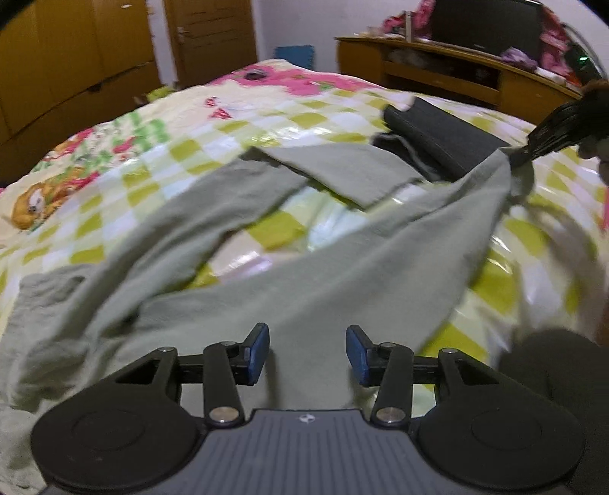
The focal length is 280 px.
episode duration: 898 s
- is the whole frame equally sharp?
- No, the middle is fairly clear but the dark object at the right edge is blurry.
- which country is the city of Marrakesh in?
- Morocco
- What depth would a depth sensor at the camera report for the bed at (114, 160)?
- around 486 mm
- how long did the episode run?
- 898 s
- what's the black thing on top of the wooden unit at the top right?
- a TV or monitor
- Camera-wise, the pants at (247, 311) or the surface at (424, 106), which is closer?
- the pants at (247, 311)
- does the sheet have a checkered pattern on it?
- Yes, it has yellow-green and white checks.
